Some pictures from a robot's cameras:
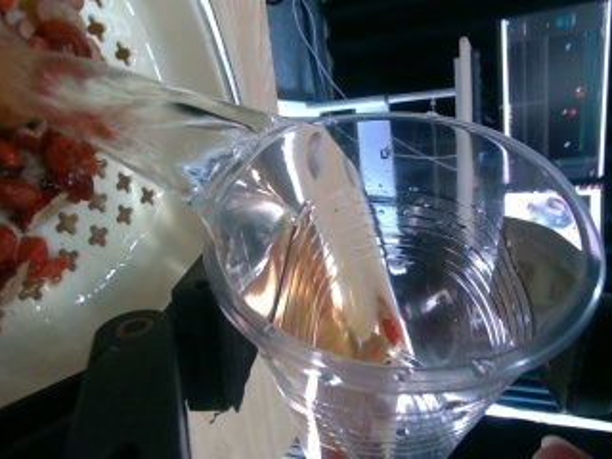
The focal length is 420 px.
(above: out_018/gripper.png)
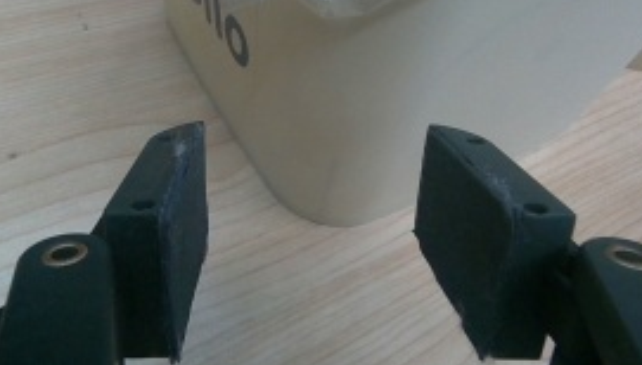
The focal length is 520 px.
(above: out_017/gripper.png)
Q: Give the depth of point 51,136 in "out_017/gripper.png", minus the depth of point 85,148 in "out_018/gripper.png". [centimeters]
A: 5.1 cm
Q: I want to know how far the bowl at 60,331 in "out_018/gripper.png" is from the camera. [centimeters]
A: about 13.0 cm
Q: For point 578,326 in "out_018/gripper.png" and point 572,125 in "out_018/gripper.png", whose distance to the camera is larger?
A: point 572,125 in "out_018/gripper.png"
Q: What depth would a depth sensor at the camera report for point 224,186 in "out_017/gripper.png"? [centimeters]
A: about 17.3 cm
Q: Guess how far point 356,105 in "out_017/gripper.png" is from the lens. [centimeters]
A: about 12.1 cm
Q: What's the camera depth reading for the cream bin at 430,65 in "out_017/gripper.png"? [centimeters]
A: about 11.0 cm
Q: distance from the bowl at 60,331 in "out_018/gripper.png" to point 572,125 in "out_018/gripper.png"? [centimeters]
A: about 183.7 cm
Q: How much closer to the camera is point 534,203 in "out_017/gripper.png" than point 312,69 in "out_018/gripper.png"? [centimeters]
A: 191.2 cm
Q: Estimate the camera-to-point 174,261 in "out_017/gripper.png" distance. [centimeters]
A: about 7.7 cm
